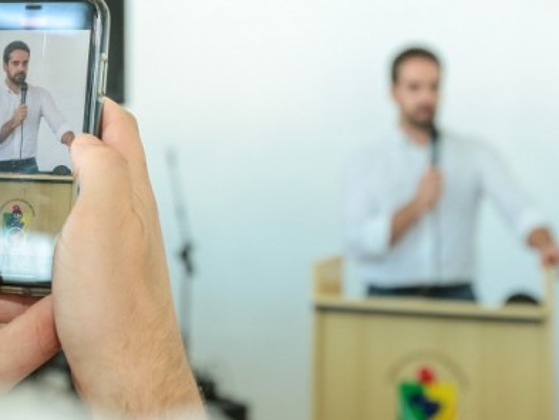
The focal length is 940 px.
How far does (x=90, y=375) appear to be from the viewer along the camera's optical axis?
0.26 metres

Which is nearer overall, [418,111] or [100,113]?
[100,113]

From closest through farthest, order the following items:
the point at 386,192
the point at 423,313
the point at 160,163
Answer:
the point at 160,163
the point at 423,313
the point at 386,192

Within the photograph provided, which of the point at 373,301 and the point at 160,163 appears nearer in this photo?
the point at 160,163

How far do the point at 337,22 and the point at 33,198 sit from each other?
1.73 metres

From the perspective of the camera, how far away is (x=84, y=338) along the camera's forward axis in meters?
0.26

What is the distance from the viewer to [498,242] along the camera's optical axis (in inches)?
71.2

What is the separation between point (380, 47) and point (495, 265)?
0.51 metres

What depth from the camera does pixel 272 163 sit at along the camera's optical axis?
1996mm

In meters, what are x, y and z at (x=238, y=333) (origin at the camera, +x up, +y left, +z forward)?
(-0.27, 0.09, 2.01)

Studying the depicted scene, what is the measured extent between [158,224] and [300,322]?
1.76 meters

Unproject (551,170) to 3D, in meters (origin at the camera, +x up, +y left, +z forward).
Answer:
(0.07, -0.51, 1.78)

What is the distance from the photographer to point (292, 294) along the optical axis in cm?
201

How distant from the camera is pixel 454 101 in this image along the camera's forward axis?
6.19 ft

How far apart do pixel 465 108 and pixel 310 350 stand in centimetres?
60

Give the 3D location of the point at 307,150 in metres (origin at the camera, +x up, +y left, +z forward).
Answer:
(0.13, -0.06, 2.02)

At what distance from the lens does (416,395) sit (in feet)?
5.24

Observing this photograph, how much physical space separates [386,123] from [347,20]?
0.23 metres

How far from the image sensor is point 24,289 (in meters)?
0.27

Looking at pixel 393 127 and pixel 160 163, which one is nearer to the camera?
pixel 160 163

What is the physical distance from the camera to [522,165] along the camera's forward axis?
5.93ft

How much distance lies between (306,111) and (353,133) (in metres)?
0.12

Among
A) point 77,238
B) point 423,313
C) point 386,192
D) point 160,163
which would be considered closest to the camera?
point 77,238
